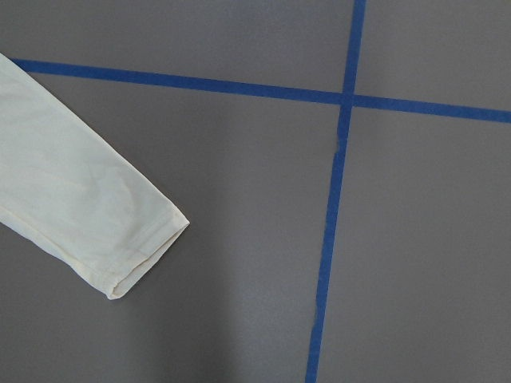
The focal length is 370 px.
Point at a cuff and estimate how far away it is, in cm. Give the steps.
Position in the image: (144, 240)
Edges: (103, 292), (181, 214)
Apparent size = √((181 - 103)² + (292 - 214)²) = 110 px
Physical size ≈ 9.9 cm
Depth = focal length × physical size / apparent size = 370 × 9.9 / 110 = 33.3 cm
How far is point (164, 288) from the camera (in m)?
0.33
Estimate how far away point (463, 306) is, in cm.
33.3
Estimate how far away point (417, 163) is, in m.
0.32
